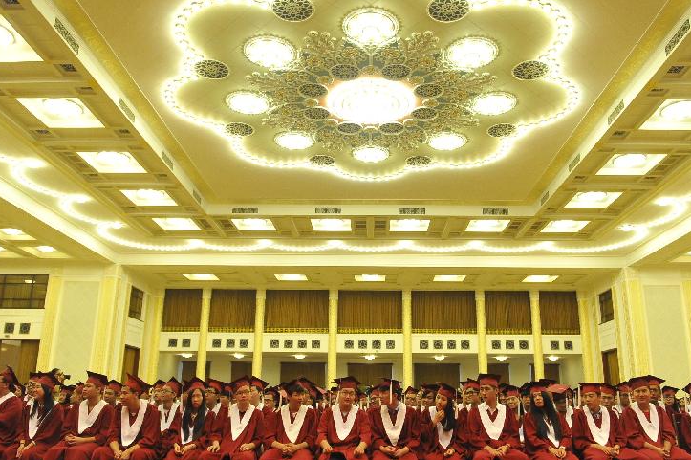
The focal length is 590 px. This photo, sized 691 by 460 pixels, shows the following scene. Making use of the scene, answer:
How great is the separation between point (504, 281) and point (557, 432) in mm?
10774

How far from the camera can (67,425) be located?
7.26 meters

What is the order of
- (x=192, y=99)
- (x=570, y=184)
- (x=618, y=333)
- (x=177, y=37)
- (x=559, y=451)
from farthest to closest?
(x=618, y=333), (x=570, y=184), (x=192, y=99), (x=177, y=37), (x=559, y=451)

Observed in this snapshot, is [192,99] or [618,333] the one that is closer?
[192,99]

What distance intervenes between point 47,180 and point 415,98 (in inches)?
288

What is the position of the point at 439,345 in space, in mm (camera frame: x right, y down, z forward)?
(2805, 3462, 17615)

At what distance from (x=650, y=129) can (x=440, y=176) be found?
385 cm

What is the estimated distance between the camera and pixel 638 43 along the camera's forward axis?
7.32 metres

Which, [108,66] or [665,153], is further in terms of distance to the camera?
[665,153]

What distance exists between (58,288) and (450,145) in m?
11.5

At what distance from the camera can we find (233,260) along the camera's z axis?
15976 millimetres

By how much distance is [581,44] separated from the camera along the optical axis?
24.3 feet

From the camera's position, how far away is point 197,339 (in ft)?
59.3

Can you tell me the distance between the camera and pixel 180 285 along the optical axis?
18.4m

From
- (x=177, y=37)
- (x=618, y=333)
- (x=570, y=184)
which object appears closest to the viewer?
(x=177, y=37)

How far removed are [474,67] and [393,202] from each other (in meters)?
5.35

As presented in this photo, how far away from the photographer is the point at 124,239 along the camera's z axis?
15.3m

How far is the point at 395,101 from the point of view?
8.70 meters

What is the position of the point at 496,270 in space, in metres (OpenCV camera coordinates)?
(4.11, 1.09, 16.01)

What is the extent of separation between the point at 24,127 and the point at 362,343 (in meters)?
11.3

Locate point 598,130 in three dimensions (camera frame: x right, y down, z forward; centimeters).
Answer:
(402, -158, 934)

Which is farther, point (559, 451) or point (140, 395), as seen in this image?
point (140, 395)

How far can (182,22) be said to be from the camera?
7258mm
